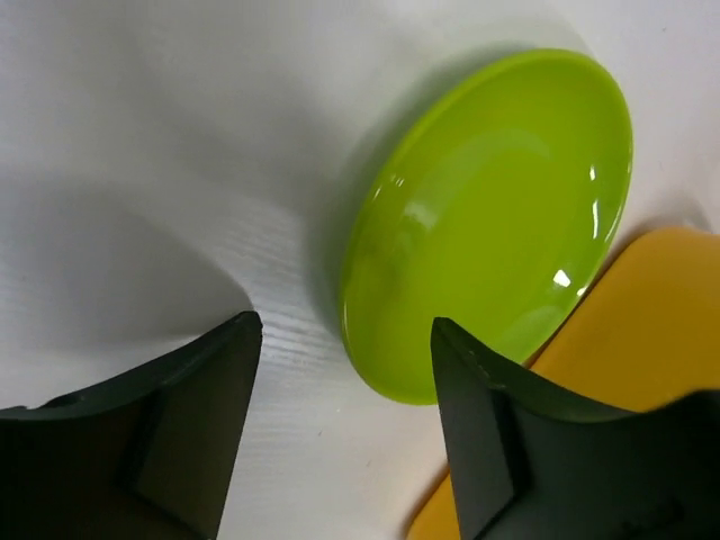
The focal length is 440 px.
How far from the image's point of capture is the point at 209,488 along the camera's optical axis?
0.105 metres

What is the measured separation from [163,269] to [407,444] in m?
0.165

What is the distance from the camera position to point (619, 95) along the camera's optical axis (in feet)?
0.541

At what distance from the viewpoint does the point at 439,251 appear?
17.2 cm

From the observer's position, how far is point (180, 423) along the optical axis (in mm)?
87

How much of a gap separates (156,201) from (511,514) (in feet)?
0.353

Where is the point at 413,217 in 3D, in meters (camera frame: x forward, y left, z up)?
(0.157, -0.019, 0.020)

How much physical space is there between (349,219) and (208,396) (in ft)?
0.239

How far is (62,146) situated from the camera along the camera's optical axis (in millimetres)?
100

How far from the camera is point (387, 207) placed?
144 mm

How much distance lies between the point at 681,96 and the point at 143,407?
0.268 metres

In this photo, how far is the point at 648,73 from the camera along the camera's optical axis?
196 millimetres

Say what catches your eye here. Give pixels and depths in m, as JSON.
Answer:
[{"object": "plastic bin", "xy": [630, 326], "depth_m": 0.232}, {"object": "lime green plate", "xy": [495, 214], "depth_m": 0.179}]

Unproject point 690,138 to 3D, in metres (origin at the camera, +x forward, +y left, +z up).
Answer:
(0.241, -0.182, 0.075)

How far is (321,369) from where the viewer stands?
17.6 centimetres

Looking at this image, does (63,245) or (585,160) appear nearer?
(63,245)

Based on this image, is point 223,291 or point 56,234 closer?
point 56,234

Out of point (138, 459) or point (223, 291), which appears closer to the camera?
point (138, 459)
